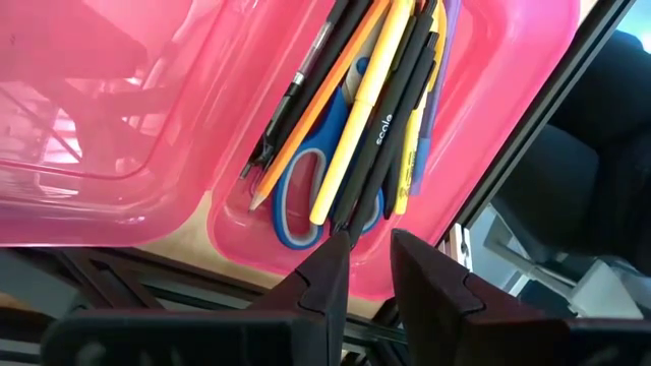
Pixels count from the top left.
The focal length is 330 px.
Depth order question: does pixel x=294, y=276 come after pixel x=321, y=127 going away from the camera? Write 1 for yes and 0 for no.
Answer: 0
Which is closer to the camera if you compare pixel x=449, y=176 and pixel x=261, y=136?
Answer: pixel x=261, y=136
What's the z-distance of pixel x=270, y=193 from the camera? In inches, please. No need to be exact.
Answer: 8
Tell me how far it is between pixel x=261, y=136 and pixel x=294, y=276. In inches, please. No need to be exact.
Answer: 5
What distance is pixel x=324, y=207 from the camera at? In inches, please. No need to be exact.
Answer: 8
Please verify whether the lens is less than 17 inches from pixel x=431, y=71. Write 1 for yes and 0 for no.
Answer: 1
